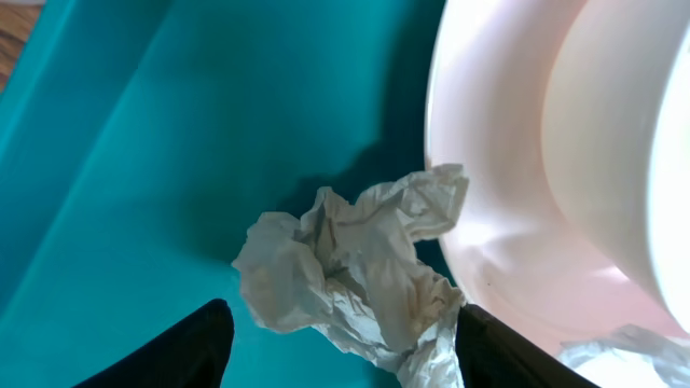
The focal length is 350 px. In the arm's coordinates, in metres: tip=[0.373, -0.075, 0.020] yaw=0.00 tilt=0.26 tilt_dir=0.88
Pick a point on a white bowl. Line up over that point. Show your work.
White bowl: at (617, 106)
Where the gripper would land: (342, 318)
Gap right in the picture ≈ 0.051 m
Gap up in the picture ≈ 0.057 m
Picture right, in the arm's axes = (cos(yaw), sin(yaw)) = (cos(0.00), sin(0.00)) = (1.000, 0.000)
Picture up, in the arm's axes = (-sin(yaw), cos(yaw)) = (0.000, 1.000)
Move = gap right · picture right + gap up · picture up = 0.051 · (1.000, 0.000) + 0.057 · (0.000, 1.000) = (0.051, 0.057) m
Goal = tip + move = (0.373, -0.075) + (0.051, 0.057) = (0.424, -0.018) m
Length of the move = √(0.051² + 0.057²) = 0.076 m
Already lined up (within 0.02 m)? 0.076 ≥ 0.02, so no
